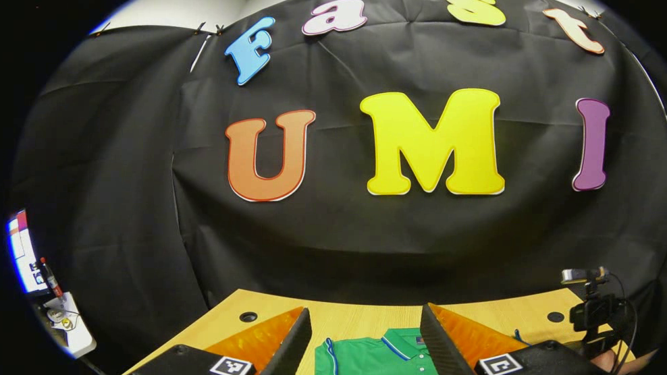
farthest of the spot at (410,351) and the spot at (194,154) = The spot at (194,154).
the spot at (516,214)/the spot at (294,226) closer to camera = The spot at (516,214).
which farther the spot at (387,143) vs the spot at (242,293) = The spot at (242,293).
estimated depth of the spot at (354,249) = 54.9 cm.
